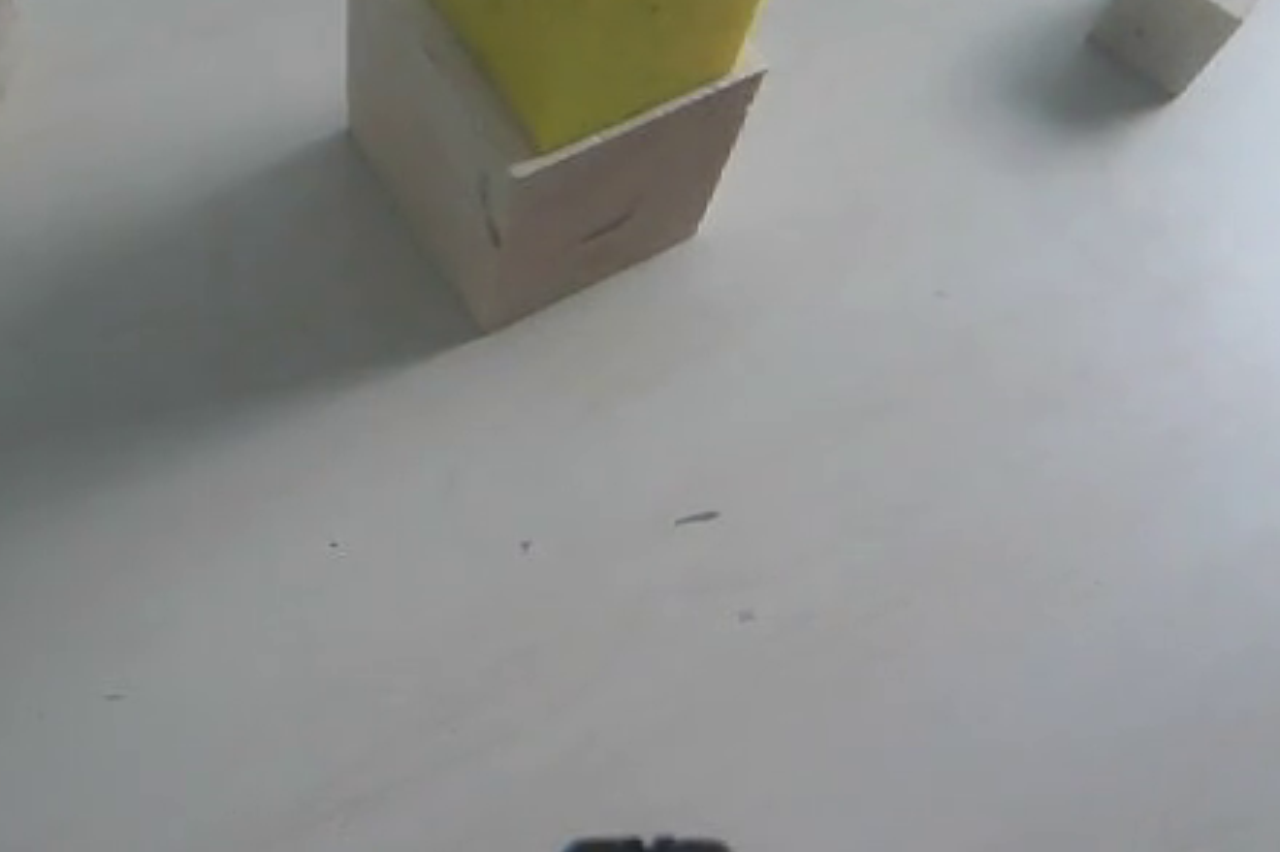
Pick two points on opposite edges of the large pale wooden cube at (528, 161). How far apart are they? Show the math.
True size ≈ 10.6 cm
Edge pixels: (351, 93), (695, 226)
Size in pixels = √((695 − 351)² + (226 − 93)²) = 369 px
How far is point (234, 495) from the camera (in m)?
0.389
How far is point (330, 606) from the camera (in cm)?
38.4
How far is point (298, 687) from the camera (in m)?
0.376
